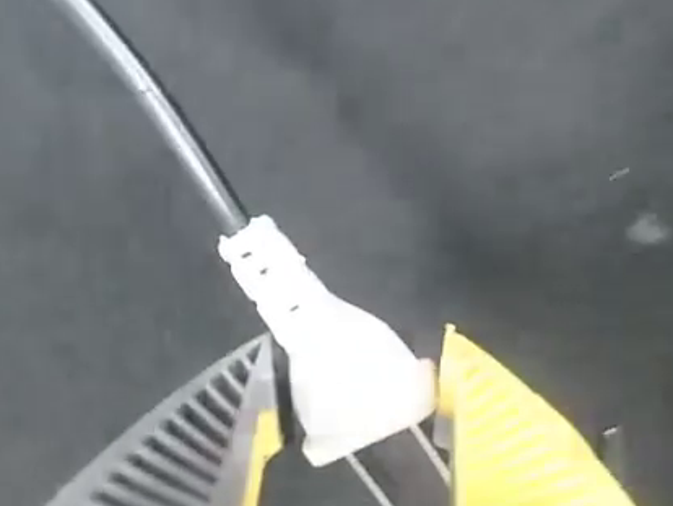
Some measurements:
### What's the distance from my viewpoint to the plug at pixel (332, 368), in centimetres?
About 12 cm

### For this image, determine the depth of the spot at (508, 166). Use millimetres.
About 165 mm

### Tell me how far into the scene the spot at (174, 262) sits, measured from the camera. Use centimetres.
About 18 cm

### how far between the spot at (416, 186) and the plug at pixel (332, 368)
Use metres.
About 0.06 m

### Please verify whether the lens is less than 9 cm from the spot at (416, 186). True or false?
False

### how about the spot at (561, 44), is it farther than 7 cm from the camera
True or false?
True

